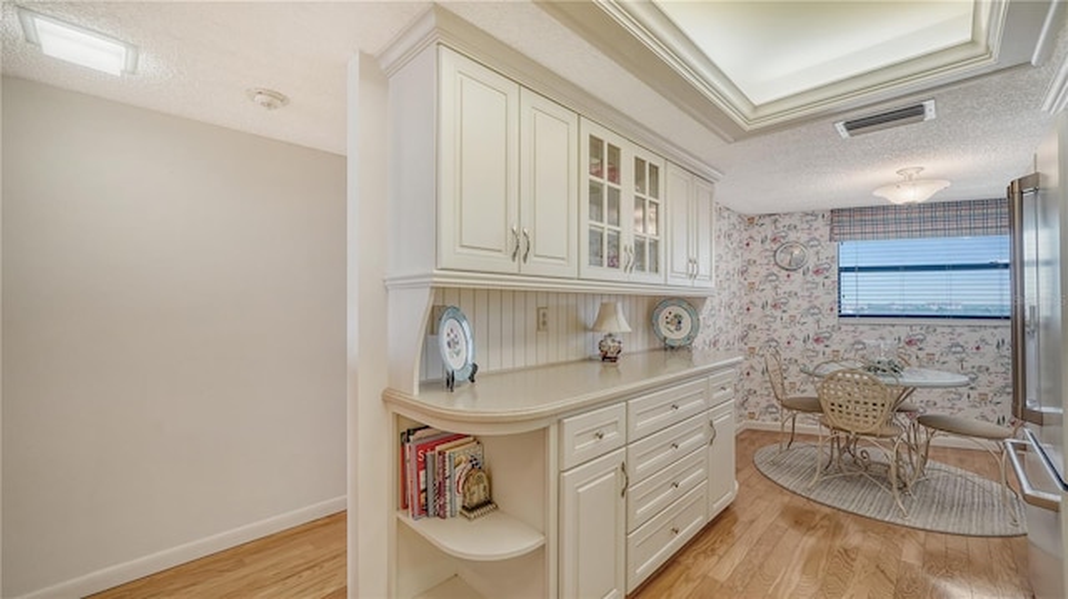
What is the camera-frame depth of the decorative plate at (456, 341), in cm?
181.9
